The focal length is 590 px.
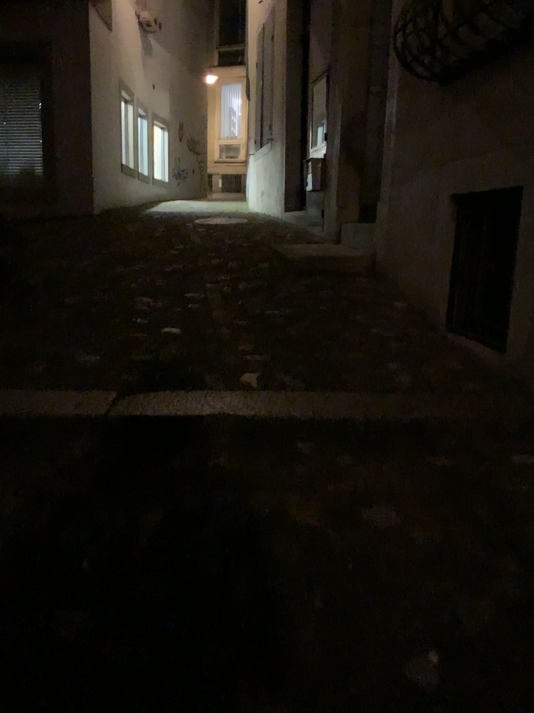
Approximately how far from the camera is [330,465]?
205cm

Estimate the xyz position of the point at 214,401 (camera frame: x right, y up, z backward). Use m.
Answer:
(-0.20, -0.20, -2.26)

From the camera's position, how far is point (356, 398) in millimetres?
2365

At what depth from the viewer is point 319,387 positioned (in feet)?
8.17

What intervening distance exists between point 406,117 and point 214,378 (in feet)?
7.56

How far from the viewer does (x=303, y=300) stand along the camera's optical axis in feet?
12.2

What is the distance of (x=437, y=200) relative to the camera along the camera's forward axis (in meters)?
3.35

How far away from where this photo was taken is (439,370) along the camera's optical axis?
108 inches

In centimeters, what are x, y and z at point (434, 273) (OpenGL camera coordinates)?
(97, 44, -341)

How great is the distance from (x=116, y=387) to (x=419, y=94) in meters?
2.56

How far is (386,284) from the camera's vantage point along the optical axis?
4172 millimetres

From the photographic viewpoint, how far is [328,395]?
2.36m

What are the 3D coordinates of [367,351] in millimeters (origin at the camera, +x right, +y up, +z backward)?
(505, -11, -2938)

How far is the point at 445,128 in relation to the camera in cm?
322

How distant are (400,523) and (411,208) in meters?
2.44
